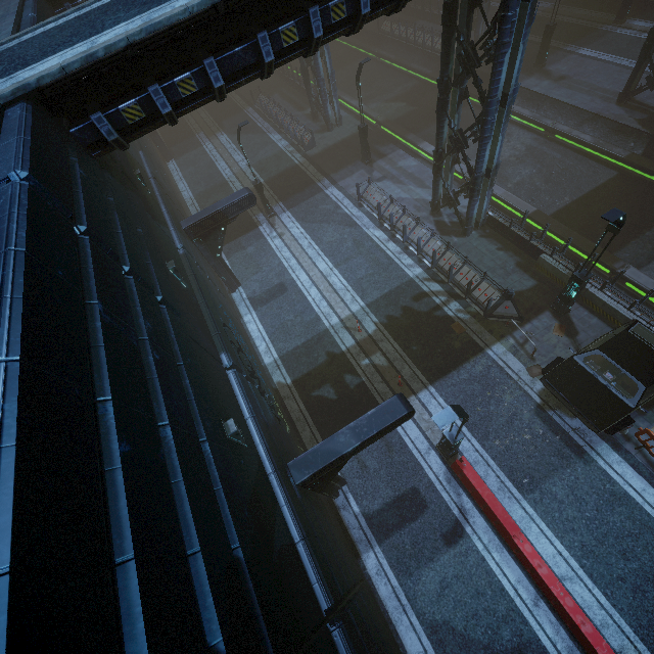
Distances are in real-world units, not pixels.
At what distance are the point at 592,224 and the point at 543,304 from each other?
6.92 meters

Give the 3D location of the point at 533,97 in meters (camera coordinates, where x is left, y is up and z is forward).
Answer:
(-14.36, 15.92, 22.69)

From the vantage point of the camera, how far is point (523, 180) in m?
20.0

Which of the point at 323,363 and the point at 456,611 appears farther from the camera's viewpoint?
the point at 323,363

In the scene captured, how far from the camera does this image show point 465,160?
1439cm

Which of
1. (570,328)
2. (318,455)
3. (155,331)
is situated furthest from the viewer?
(570,328)

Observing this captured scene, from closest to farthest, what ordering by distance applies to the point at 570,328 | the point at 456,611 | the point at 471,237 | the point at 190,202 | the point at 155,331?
the point at 155,331
the point at 456,611
the point at 570,328
the point at 471,237
the point at 190,202

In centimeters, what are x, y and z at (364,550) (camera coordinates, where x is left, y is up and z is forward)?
(-129, -770, 1127)

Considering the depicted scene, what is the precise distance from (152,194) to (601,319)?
1954 cm

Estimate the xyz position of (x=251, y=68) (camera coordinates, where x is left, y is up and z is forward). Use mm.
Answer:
(1823, 6263, 7938)

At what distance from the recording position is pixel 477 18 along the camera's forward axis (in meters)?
24.9

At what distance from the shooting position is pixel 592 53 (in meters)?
23.3

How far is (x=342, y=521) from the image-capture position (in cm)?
1185

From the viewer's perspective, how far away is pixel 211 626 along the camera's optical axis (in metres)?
2.94

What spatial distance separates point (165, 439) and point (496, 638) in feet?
38.4

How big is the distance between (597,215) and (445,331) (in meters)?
11.4

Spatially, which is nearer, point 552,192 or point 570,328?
point 570,328

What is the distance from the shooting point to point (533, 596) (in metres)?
9.80

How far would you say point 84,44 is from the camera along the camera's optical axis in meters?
6.30

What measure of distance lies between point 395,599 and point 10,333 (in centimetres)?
1256

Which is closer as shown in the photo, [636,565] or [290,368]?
[636,565]

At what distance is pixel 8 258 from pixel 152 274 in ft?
13.0

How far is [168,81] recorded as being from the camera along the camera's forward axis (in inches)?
282
